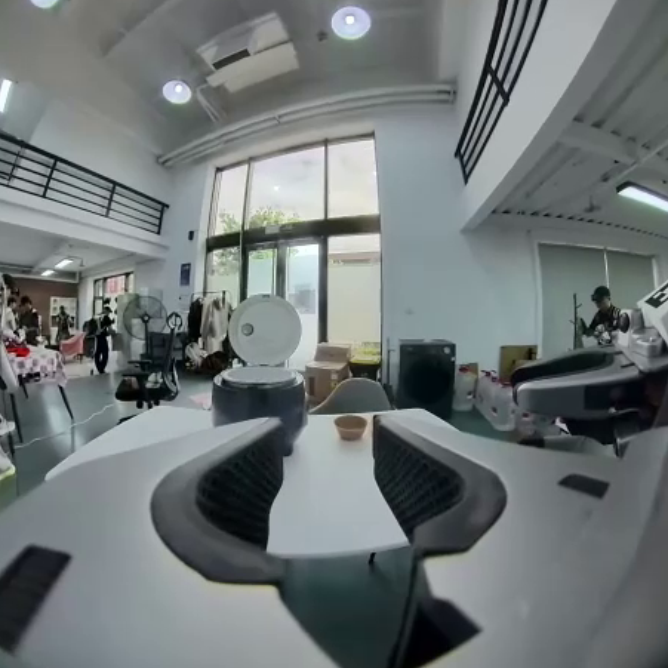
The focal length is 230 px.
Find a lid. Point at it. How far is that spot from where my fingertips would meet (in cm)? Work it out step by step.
Where the fingertips would meet: at (342, 414), depth ≈ 11.0 cm
Lid: at (264, 329), depth ≈ 88.5 cm
Forward = object depth - fingertip depth = 88.5 - 11.0 = 77.5 cm
Right of the fingertips ≈ -25.8 cm
Down from the fingertips ≈ 2.3 cm
Total distance = √(forward² + right² + down²) = √(77.5² + (-25.8)² + 2.3²) = 81.7 cm
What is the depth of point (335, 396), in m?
1.33
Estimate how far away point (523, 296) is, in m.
2.94
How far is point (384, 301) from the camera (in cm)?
353.5
